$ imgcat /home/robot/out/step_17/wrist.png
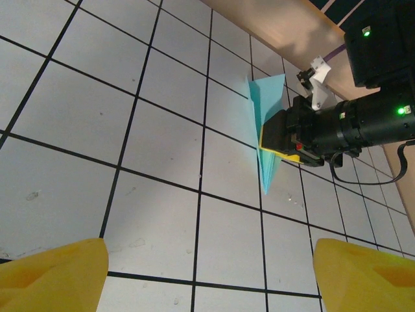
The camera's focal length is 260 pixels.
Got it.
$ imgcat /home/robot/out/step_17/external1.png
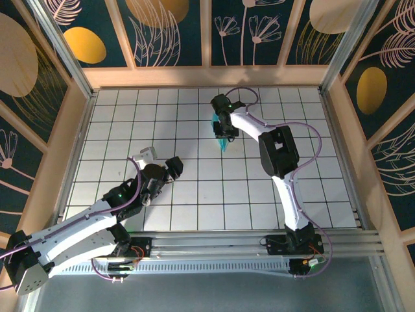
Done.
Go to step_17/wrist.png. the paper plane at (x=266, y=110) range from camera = 42.6cm
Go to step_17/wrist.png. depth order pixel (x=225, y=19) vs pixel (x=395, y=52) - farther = pixel (x=225, y=19)
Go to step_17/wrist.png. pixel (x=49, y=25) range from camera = 29.0cm
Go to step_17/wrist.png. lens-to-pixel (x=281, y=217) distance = 37.3cm
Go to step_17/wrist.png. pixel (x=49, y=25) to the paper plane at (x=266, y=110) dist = 31.8cm
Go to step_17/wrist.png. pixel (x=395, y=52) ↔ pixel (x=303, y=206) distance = 24.8cm
